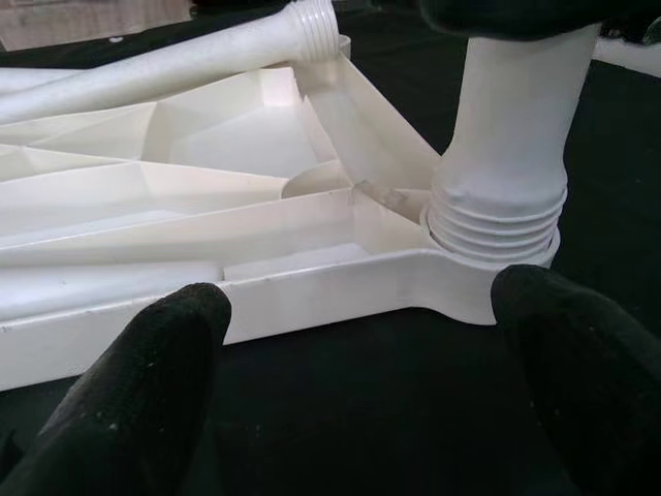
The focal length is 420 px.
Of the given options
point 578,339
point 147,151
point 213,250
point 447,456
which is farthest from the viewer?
point 147,151

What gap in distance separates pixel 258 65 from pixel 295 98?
0.120 ft

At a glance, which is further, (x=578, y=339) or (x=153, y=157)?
(x=153, y=157)

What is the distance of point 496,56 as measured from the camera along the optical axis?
0.110 m

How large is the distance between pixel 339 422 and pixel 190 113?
0.236 m

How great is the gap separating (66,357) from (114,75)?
21.3 centimetres

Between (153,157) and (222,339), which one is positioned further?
(153,157)

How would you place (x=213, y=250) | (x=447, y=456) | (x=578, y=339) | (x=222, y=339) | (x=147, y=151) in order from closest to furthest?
(x=578, y=339), (x=222, y=339), (x=447, y=456), (x=213, y=250), (x=147, y=151)

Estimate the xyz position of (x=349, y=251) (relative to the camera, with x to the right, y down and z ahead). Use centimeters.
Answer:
(0.7, 0.1, 19.5)

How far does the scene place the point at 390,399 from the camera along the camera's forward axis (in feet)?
0.515

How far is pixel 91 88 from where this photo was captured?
0.277 meters

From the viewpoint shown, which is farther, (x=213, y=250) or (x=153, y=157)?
(x=153, y=157)

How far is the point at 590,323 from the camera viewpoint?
69 mm

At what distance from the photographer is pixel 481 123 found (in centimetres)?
12.6

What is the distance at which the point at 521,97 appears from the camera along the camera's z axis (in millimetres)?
115

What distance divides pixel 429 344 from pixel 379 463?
0.055m

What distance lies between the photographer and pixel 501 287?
0.096 metres

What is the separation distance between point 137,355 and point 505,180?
0.113 meters

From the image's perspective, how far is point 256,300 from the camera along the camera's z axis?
0.148 meters

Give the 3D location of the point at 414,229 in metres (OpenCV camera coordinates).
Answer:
(0.031, -0.008, 0.160)

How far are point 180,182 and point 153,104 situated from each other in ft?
0.321

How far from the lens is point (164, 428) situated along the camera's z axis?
0.065m

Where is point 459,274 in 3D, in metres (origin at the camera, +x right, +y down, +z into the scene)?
(0.045, 0.009, 0.150)
